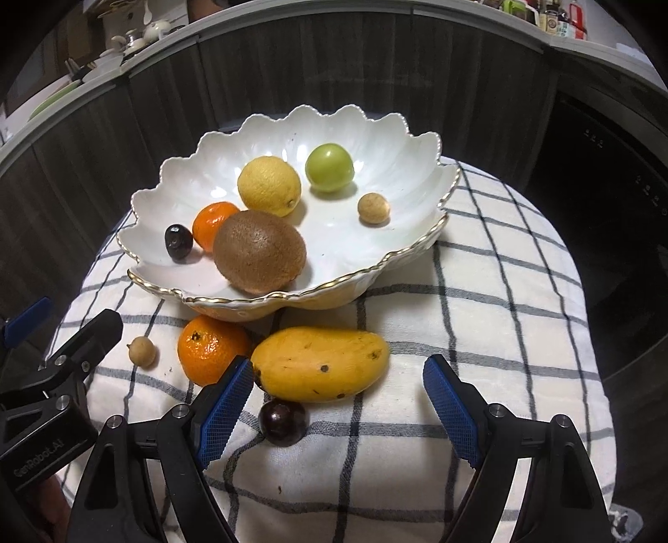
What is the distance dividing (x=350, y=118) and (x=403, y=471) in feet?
1.107

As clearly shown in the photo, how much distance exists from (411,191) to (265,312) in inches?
6.52

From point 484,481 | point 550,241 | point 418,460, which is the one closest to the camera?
point 484,481

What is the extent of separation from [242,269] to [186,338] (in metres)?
0.054

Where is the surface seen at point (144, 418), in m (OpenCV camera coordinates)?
(-0.139, 0.094, 0.128)

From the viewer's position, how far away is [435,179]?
18.1cm

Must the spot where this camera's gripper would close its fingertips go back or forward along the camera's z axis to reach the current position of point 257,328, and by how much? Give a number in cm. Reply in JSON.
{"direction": "forward", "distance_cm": 4.1}

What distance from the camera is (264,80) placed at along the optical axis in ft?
1.754

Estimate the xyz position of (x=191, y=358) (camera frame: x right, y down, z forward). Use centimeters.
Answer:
(-8.4, 4.1, 12.8)

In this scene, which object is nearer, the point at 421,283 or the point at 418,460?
the point at 418,460

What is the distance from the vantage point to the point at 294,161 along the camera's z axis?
0.288 m

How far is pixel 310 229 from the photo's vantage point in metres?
0.220

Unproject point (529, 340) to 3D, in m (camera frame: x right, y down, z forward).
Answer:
(0.145, 0.040, 0.154)

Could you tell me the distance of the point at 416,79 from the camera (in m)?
0.479

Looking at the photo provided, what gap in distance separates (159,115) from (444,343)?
1.076 meters

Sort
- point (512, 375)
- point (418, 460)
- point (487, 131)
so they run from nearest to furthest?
1. point (418, 460)
2. point (512, 375)
3. point (487, 131)

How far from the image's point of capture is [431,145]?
193 millimetres

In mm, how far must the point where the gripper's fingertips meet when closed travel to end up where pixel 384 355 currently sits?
24

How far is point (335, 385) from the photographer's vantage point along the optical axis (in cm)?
11.5

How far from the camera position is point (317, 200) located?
244 millimetres

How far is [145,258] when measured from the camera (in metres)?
0.154

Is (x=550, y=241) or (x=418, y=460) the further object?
(x=550, y=241)

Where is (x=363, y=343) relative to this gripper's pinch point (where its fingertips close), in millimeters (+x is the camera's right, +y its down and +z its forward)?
(11, -8, -1)

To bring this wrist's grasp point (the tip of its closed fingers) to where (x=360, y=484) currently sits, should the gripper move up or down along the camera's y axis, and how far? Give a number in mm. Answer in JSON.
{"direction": "down", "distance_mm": 72}

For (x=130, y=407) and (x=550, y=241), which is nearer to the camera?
(x=130, y=407)

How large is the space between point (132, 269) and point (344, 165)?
19.2cm

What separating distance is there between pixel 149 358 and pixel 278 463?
0.119 m
